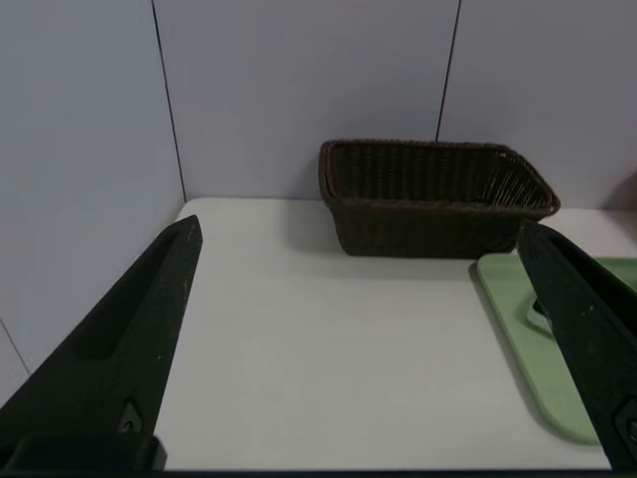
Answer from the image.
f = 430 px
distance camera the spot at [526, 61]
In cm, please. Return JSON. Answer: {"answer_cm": 58.6}
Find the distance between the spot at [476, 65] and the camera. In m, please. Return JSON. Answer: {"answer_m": 0.592}
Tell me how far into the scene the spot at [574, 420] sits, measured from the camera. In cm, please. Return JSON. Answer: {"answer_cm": 37.2}
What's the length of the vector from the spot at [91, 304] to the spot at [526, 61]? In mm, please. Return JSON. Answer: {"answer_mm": 628}
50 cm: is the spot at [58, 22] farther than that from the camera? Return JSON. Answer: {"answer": false}
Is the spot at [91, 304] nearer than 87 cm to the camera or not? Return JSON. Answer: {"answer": true}
